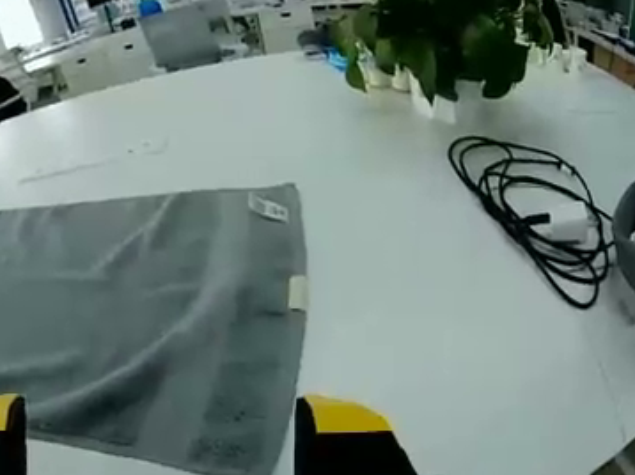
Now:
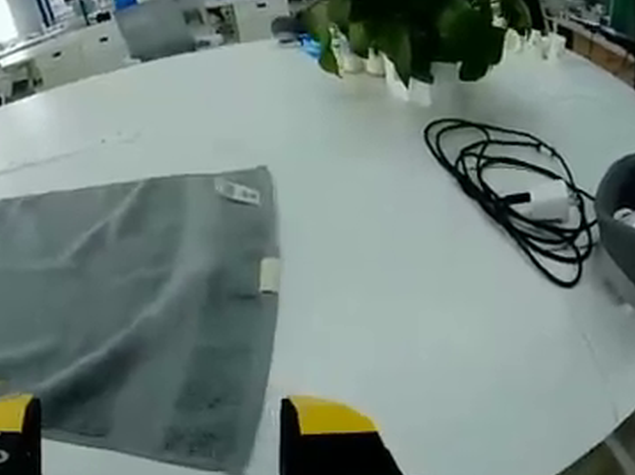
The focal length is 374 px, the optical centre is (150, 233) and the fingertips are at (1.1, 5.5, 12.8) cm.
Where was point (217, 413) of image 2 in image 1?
[243, 426]
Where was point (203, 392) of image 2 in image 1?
[229, 405]
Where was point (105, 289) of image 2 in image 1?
[134, 302]
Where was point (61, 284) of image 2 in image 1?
[90, 295]
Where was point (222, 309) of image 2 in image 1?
[250, 325]
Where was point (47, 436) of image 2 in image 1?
[72, 443]
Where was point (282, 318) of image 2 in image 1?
[310, 335]
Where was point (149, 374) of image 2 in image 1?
[178, 387]
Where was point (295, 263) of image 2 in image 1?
[320, 278]
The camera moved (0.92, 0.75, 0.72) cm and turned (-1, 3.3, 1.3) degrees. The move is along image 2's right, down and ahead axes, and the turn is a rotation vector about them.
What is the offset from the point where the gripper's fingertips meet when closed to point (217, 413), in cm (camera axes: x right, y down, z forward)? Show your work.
Same point in image 1: (243, 426)
Lens distortion: too large to triangulate
Depth by eye ≈ 22.3 cm
Right of the camera ≈ 4.4 cm
Down from the camera ≈ 11.9 cm
From the fingertips = (right, down, depth) - fingertips = (4.4, 11.9, 22.3) - (1.1, 5.5, 12.8) = (3.3, 6.4, 9.5) cm
Between the fingers? no
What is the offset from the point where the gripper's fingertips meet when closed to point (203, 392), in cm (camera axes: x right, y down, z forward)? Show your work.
Same point in image 1: (229, 405)
Lens distortion: too large to triangulate
Depth by eye ≈ 23.8 cm
Right of the camera ≈ 3.6 cm
Down from the camera ≈ 10.9 cm
From the fingertips = (right, down, depth) - fingertips = (3.6, 10.9, 23.8) - (1.1, 5.5, 12.8) = (2.5, 5.4, 11.0) cm
Between the fingers? no
